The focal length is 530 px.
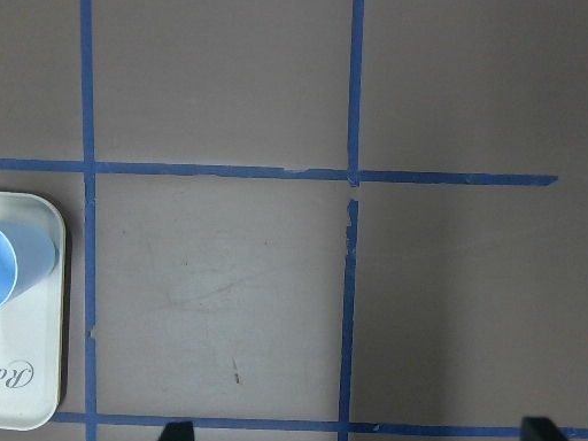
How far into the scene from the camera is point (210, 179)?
0.487 meters

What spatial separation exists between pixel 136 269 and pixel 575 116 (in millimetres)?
421

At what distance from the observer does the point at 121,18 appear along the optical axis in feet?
1.573

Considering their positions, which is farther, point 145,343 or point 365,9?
point 145,343

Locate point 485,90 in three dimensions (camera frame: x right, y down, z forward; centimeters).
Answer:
(16.9, -11.5, 47.1)

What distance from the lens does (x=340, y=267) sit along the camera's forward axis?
1.601ft

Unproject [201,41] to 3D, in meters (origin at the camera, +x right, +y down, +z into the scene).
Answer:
(-0.081, -0.157, 0.478)

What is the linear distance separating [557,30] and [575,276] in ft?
0.723

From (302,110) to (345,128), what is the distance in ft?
0.134

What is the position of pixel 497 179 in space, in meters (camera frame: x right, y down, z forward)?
(0.184, -0.037, 0.476)

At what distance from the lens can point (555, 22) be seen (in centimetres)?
46.4

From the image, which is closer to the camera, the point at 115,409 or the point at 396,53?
the point at 396,53

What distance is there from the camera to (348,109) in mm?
477

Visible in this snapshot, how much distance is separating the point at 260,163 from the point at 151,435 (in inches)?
11.00

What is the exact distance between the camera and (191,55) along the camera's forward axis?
18.86 inches

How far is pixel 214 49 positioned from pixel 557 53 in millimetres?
302

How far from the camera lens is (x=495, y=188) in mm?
477

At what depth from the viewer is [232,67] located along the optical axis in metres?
0.478

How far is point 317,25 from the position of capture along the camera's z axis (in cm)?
47.3

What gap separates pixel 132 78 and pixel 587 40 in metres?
0.402
